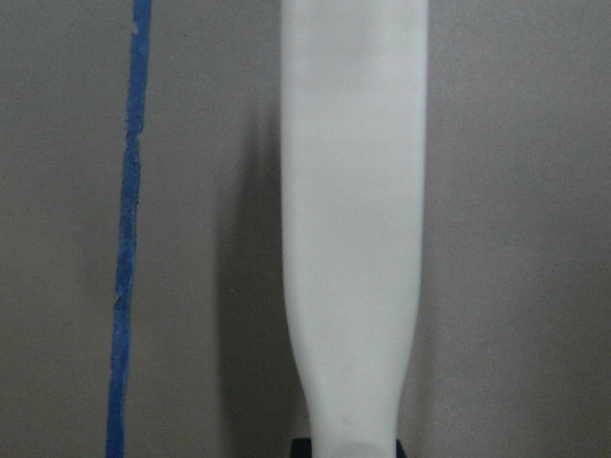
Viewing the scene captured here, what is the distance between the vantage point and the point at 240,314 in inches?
9.28

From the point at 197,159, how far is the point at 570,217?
203 mm

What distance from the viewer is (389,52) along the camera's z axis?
0.123 m

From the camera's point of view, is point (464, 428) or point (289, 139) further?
point (464, 428)

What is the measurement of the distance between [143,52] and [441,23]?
0.163m

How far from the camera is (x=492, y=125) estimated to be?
0.780 ft

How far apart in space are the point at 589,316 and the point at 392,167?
0.600 feet

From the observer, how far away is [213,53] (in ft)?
0.789

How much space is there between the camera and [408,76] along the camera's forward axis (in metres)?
0.127

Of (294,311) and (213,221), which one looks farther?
(213,221)

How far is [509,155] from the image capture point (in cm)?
23.7

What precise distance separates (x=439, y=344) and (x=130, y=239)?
17.5 centimetres

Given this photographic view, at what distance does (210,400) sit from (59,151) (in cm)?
15.7

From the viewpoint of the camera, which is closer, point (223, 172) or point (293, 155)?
point (293, 155)

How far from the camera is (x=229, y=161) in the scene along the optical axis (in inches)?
9.38

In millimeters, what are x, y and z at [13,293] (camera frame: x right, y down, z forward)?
(-158, 36, 238)

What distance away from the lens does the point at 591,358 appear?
23.4 centimetres

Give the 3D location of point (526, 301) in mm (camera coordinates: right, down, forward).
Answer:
(117, 39, 235)

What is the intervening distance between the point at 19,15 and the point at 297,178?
0.737 feet

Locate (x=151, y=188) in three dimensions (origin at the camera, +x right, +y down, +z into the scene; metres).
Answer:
(-0.084, -0.021, 0.238)

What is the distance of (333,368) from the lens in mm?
107
